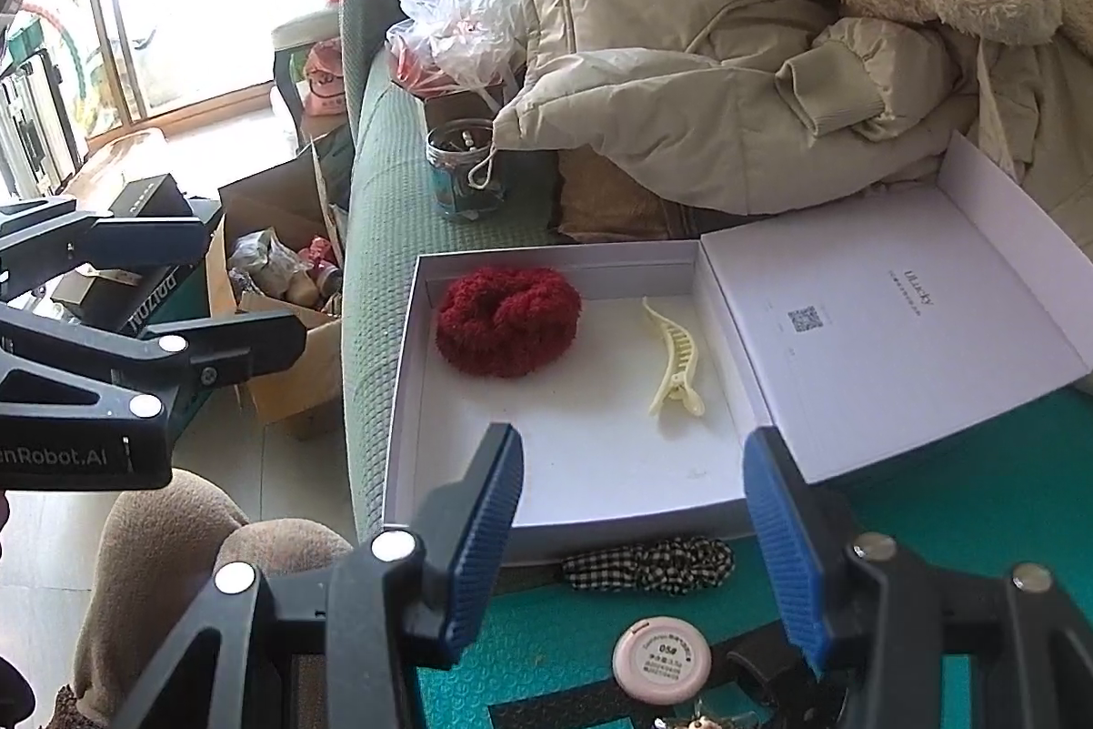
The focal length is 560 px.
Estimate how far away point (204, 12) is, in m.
1.521
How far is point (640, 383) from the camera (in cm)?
40.1
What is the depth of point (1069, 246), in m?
0.294
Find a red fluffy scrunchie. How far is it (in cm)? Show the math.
Position in the image: (506, 323)
Edges: (437, 321), (577, 324)
Span in the image = √((577 - 437)² + (324 - 321)²) = 140 px
Actual span ≈ 10.1 cm
Distance from the camera = focal length × actual span / span in the image = 560 × 10.1 / 140 = 40.4 cm
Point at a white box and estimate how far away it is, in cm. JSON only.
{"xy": [879, 323], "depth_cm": 34.6}
